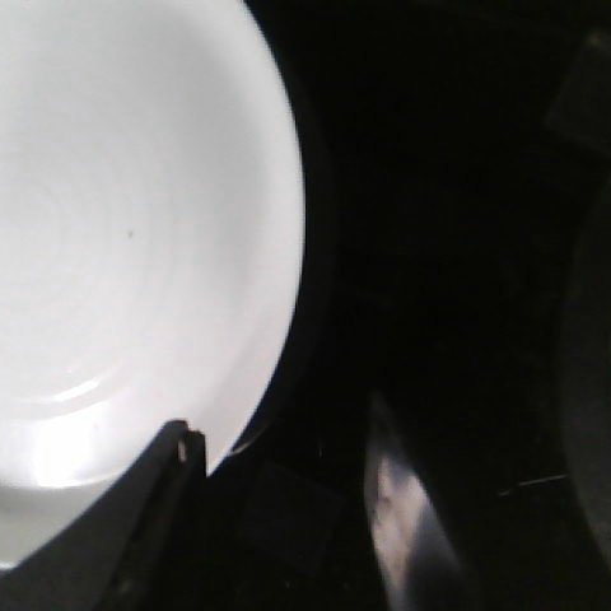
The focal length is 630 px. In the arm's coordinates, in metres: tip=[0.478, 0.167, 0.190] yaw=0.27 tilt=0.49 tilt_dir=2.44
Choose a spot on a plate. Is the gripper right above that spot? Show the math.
Plate: at (87, 178)
Spot straight below the gripper: (344, 415)
Error right in the image ≈ -0.075 m
Error up in the image ≈ 0.070 m
Image right, in the arm's axes = (cos(yaw), sin(yaw)) = (cos(0.27), sin(0.27)) = (0.964, 0.267)
Image up, in the arm's axes = (-sin(yaw), cos(yaw)) = (-0.267, 0.964)
Move = error right × image right + error up × image up = -0.075 × (0.964, 0.267) + 0.070 × (-0.267, 0.964) = (-0.091, 0.047) m
New position = tip + move = (0.478, 0.167) + (-0.091, 0.047) = (0.387, 0.214) m
Distance to move = √((-0.091)² + 0.047²) = 0.102 m
Lined up (within 0.02 m)? 0.102 ≥ 0.02, so no
